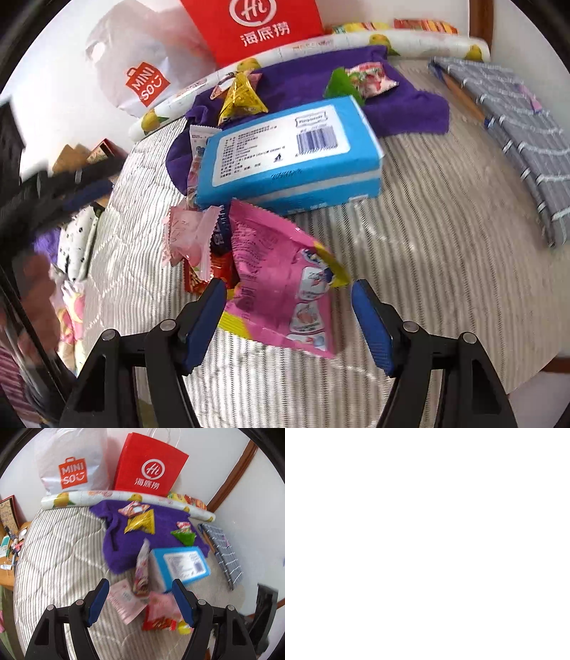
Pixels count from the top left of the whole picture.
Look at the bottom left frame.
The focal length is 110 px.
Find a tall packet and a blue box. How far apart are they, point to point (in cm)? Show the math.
Tall packet: at (142, 571), depth ≈ 21.0 cm
Blue box: at (182, 564), depth ≈ 22.1 cm
Difference across the image ≈ 8.4 cm
Depth difference = 22.1 − 21.0 = 1.1 cm
Straight-line distance = √(difference across the image² + depth difference²) = √(8.4² + 1.1²) = 8.5 cm
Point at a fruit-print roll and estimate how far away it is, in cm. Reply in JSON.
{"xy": [75, 498], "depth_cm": 26.1}
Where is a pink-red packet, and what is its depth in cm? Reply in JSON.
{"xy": [133, 509], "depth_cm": 27.7}
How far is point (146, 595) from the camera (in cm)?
21.7
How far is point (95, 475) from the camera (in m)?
0.25
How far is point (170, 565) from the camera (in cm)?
21.0
